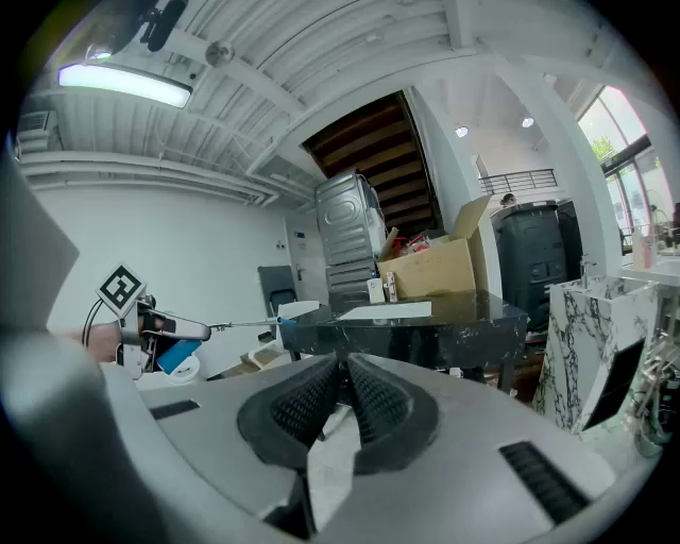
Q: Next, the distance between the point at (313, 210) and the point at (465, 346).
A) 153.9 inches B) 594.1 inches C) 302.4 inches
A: A
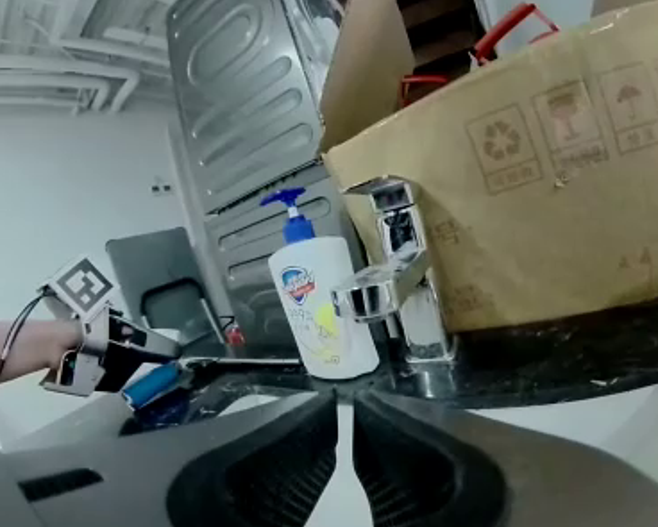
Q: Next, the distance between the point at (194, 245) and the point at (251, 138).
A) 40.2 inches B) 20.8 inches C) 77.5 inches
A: C
